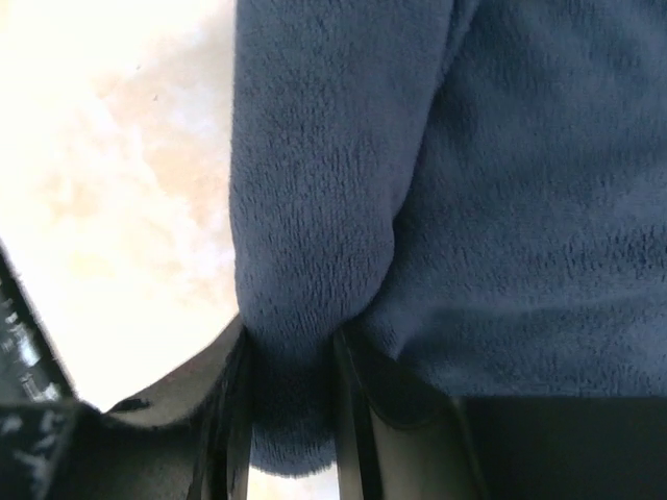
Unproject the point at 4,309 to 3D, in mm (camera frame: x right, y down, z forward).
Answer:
(-132, 24, 172)

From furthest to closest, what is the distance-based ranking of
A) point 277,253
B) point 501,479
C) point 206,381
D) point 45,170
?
point 45,170 → point 277,253 → point 206,381 → point 501,479

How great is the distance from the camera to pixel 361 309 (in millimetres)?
123

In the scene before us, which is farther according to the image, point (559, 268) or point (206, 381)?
point (559, 268)

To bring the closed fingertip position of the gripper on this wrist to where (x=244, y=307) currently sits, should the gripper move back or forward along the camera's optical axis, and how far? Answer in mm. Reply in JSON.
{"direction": "back", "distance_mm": 31}

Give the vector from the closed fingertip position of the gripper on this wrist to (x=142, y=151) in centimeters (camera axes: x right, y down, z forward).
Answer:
(-5.4, -5.5, 0.4)

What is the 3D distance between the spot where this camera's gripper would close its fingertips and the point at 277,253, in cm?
4.3

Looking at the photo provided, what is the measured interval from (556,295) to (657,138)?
0.05m

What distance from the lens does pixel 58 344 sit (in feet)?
0.57

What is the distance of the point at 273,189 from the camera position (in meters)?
0.11

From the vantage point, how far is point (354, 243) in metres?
0.11

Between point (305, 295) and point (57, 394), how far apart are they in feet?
0.44

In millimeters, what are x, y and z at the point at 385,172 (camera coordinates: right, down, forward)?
(13, -19, 114)

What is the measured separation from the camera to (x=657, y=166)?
0.13m

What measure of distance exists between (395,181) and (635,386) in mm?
100

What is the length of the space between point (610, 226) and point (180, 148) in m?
0.13

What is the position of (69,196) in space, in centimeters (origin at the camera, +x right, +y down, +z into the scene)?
(-9.7, -2.0, 15.9)

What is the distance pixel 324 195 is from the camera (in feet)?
0.35

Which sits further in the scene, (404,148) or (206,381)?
(404,148)

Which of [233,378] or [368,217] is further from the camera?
[368,217]

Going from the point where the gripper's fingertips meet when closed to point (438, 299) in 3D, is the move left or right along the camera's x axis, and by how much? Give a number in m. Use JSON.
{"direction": "right", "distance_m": 0.044}

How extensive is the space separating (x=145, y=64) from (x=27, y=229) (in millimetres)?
79

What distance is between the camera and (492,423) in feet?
0.11

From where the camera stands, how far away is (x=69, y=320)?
171 millimetres

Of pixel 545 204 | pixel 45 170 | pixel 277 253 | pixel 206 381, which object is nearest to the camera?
pixel 206 381

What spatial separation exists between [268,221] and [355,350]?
37mm

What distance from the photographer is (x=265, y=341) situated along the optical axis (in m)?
0.12
